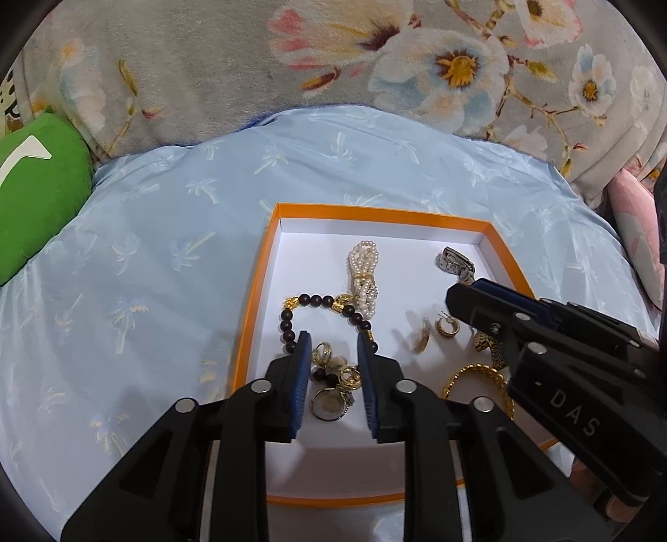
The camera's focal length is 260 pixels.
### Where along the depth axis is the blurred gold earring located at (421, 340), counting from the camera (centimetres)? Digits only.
16.3

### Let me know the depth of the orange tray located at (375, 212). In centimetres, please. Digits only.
21.2

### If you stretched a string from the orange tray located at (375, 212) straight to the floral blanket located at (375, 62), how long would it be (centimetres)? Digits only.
23.2

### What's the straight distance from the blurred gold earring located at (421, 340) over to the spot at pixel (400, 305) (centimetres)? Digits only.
3.1

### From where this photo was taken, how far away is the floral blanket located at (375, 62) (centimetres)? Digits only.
25.5

